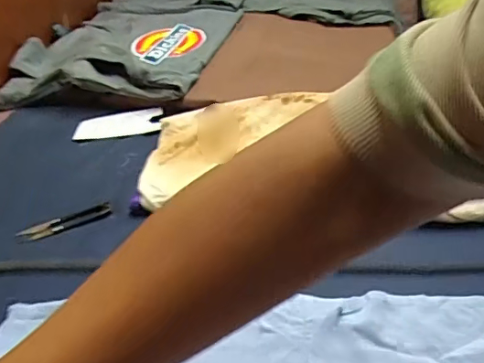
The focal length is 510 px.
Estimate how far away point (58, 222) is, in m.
0.570
